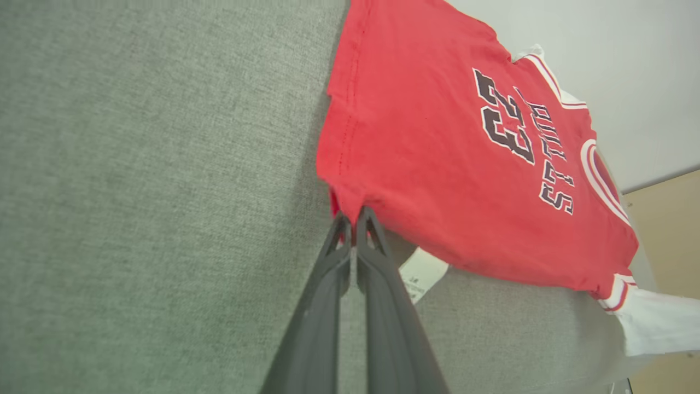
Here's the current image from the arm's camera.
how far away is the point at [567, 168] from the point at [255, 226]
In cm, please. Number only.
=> 37.0
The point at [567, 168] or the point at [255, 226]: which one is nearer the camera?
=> point at [255, 226]
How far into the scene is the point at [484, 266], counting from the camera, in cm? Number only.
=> 19.2
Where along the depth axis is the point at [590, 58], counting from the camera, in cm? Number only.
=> 60.5
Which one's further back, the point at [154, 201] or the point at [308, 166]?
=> point at [308, 166]
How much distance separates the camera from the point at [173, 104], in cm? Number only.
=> 11.6
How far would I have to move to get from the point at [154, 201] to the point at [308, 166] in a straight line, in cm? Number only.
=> 7.0
